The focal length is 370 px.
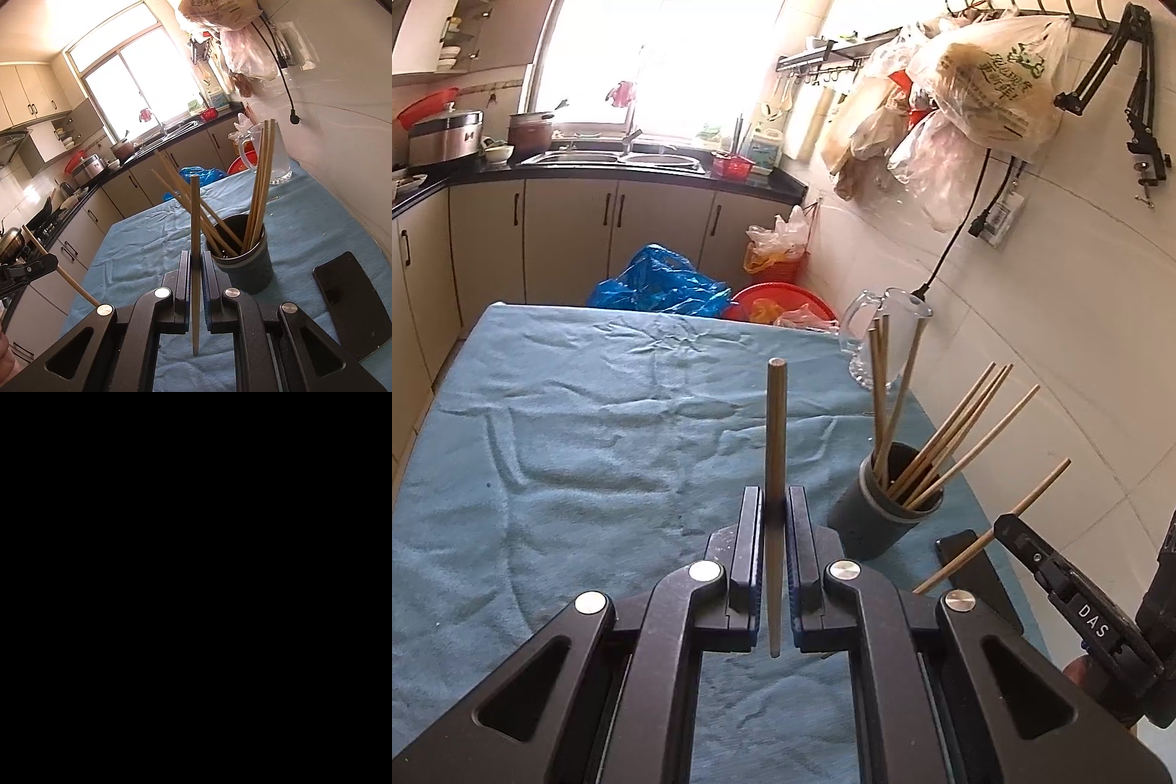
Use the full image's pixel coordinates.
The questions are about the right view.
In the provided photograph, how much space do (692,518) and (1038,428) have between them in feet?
1.75

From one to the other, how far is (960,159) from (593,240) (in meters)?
1.24

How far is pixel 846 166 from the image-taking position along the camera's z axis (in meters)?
0.90

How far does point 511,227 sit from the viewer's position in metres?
1.01

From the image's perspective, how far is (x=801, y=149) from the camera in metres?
1.27

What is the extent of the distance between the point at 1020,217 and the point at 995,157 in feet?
0.46

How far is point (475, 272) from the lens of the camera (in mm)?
1055

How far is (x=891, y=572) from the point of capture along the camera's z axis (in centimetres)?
34.0

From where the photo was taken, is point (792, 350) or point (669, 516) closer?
point (669, 516)

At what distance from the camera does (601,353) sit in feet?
1.45

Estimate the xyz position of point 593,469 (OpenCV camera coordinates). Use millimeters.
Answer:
(-184, 74, 320)

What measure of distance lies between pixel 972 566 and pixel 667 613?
0.42 meters

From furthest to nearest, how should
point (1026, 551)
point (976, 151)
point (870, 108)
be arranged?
point (870, 108) → point (976, 151) → point (1026, 551)

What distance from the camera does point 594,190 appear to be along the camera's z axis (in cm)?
106.0

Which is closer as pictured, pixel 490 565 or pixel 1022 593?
pixel 490 565

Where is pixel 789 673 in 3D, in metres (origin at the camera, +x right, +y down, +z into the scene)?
(0.006, 0.227, 0.236)

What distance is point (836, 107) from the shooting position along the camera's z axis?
960mm
